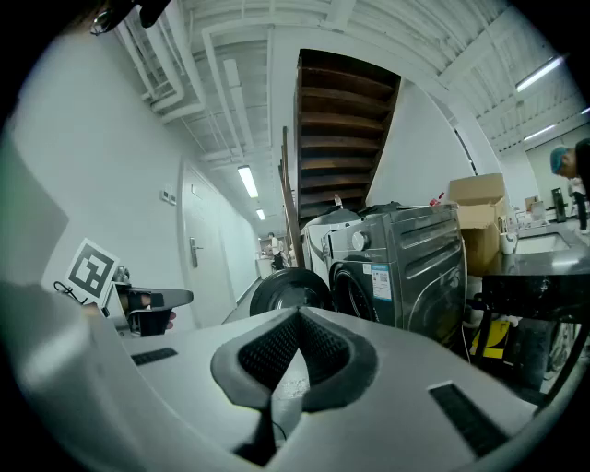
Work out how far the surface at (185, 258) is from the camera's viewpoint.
1.25 metres
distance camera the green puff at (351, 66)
I can't spot any green puff.
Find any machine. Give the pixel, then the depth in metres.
(415, 268), 0.36 metres
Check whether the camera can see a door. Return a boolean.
true
